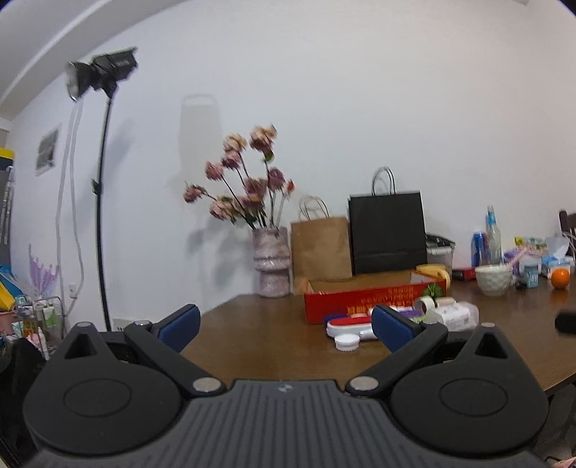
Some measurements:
Behind the white labelled bottle seen at x=455, y=317, at a greater camera distance, sits the red-and-white case seen at x=347, y=324, by 3 inches.
Measured from the camera, the white round lid seen at x=346, y=341 sits behind pixel x=490, y=345 by 13 inches.
From the viewpoint of this photo, the brown table seen at x=274, y=345 is 18 inches away.
Weighing the low red cardboard box seen at x=367, y=301 against pixel x=143, y=314 for camera distance, the nearer is the low red cardboard box seen at x=367, y=301.
